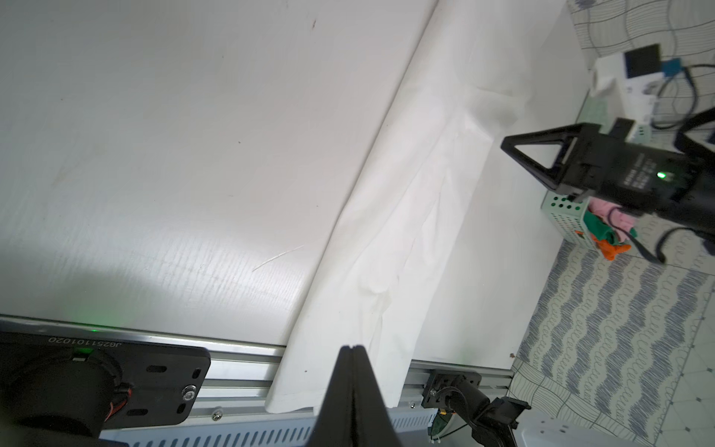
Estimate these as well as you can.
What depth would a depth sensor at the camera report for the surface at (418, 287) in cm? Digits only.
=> 41.5
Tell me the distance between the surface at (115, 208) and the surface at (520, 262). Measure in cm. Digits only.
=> 70.7
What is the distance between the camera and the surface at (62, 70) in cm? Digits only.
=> 17.4
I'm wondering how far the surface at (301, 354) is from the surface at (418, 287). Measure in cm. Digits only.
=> 20.6
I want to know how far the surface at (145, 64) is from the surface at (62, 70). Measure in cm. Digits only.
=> 4.8
